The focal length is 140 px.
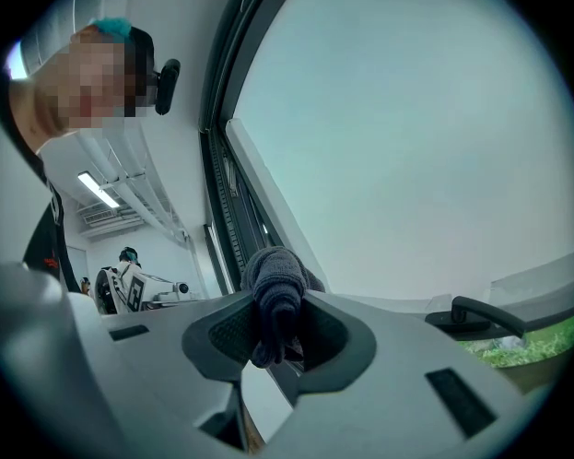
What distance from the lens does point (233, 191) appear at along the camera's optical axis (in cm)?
42.6

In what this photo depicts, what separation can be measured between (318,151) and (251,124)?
11.00 inches

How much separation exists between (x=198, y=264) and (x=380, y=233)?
12.718 feet

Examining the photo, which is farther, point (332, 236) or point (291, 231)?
point (291, 231)

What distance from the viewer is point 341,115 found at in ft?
0.63

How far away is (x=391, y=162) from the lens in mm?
171

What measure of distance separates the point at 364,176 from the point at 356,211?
2.65 inches

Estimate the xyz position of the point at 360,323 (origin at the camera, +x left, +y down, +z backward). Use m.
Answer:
(-0.038, 0.048, -0.059)

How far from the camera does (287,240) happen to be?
442 mm

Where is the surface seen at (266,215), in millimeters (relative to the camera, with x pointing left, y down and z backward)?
(63, -45, -430)

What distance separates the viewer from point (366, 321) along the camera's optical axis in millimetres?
60

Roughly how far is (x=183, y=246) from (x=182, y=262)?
1.385 ft

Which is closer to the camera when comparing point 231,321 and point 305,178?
point 231,321

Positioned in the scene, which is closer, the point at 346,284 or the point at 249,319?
the point at 249,319

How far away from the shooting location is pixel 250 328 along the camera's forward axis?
0.275ft

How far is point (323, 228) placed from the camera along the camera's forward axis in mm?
325

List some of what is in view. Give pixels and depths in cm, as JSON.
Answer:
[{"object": "cloth", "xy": [274, 289], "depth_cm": 8.4}]

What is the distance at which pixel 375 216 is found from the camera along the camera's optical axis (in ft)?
0.73
